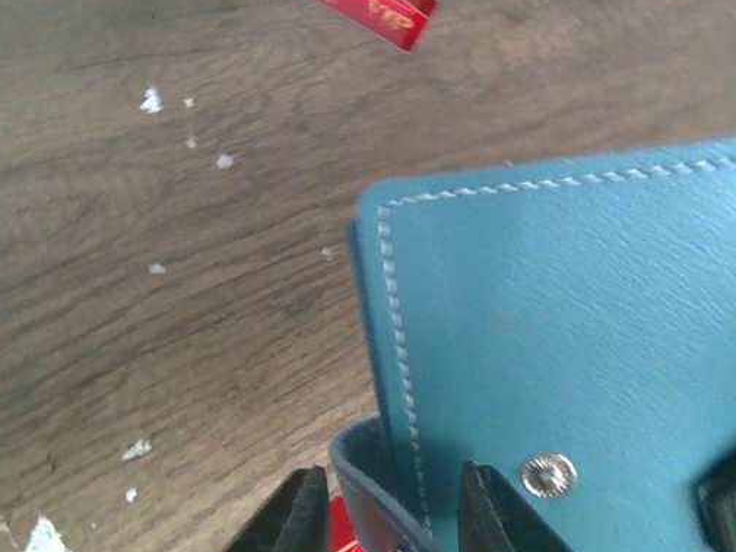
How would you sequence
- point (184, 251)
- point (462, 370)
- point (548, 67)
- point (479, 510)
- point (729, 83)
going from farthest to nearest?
point (729, 83) > point (548, 67) > point (184, 251) > point (462, 370) > point (479, 510)

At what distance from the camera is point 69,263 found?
9.41 inches

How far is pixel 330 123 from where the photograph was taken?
12.01 inches

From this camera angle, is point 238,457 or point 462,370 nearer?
point 462,370

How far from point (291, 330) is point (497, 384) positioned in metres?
0.17

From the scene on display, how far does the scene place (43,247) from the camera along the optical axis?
0.24 meters

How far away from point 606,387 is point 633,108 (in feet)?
1.16

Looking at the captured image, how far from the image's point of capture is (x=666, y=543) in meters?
0.09

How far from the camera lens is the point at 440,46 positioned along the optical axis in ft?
1.15

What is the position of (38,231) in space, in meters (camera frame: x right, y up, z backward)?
(-0.136, 0.018, -0.240)

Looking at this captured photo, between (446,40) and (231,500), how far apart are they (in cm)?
28.7

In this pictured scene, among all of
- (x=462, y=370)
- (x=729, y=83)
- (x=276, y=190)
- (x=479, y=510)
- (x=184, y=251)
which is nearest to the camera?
(x=479, y=510)

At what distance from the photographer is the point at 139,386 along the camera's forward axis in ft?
0.75

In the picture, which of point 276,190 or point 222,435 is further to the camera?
point 276,190

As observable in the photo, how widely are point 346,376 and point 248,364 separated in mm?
43

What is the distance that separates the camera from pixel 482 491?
77 mm

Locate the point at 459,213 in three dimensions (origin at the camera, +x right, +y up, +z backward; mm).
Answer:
(14, 10, -88)

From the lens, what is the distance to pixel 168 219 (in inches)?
10.17

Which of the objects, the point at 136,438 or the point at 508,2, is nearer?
the point at 136,438

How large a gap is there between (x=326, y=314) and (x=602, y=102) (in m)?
0.25

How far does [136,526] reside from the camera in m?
0.21

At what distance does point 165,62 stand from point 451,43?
17.0 centimetres

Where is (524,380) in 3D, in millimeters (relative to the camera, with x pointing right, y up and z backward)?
(26, -17, -92)
